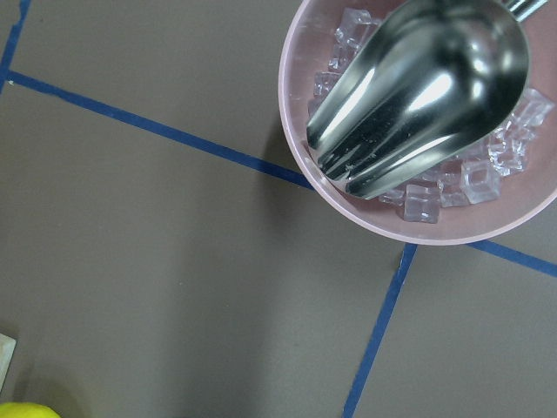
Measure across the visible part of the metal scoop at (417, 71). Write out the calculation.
Physical size ≈ 9.8 cm
Edges: (372, 35), (489, 131)
Size in pixels = sqrt((489 - 372)^2 + (131 - 35)^2) = 151 px
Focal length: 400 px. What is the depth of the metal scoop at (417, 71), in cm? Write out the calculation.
Distance from the camera = focal length * physical size / size in pixels = 400 * 9.8 / 151 = 26.0 cm
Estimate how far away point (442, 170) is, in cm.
30.1
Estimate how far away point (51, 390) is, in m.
0.376
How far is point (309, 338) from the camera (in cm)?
35.9
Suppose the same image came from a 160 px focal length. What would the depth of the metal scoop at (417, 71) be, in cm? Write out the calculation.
Distance from the camera = focal length * physical size / size in pixels = 160 * 9.8 / 151 = 10.4 cm
